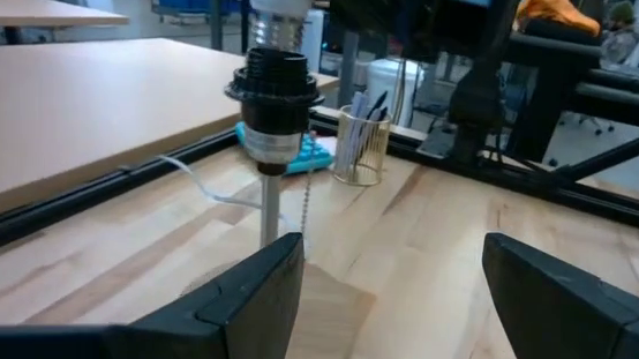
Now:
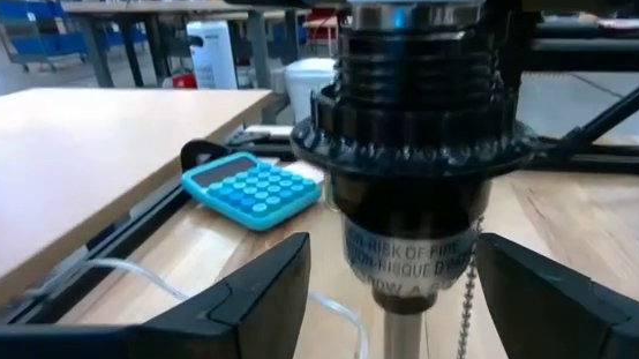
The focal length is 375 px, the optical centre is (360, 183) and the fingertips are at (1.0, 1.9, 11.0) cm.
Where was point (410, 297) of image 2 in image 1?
[273, 162]
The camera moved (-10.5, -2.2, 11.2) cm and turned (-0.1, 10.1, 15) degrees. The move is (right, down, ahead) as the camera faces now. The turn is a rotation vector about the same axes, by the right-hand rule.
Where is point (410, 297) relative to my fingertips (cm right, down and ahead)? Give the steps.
Same point in image 1: (273, 162)
Lens distortion: small
With the camera's turn undone = (273, 162) rotated by (0.1, -10.1, -15) degrees = (198, 194)
Shift in x = 198 − 410 = -212 px
Pixels from centre = 198 − 360 = -162 px
Depth = (focal length × move right − pixels from centre × move ahead) / shift = (375 × (-10.5) − (-162) × 11.2) / (-212) = (-3937.5 − (-1814.4)) / (-212) = -2123.1 / (-212) = 10.0 cm
Right of the camera = (x − centre x) × depth / focal length = (410 − 360) × 10.0 / 375 = 1.3 cm
Down from the camera = (y − centre y) × depth / focal length = (297 − 183) × 10.0 / 375 = 3.0 cm
From the fingertips = (right, down, depth) − fingertips = (1.3, 3.0, 10.0) − (1.0, 1.9, 11.0) = (0.3, 1.1, -1.0) cm
Is that point where the fingertips would close? yes
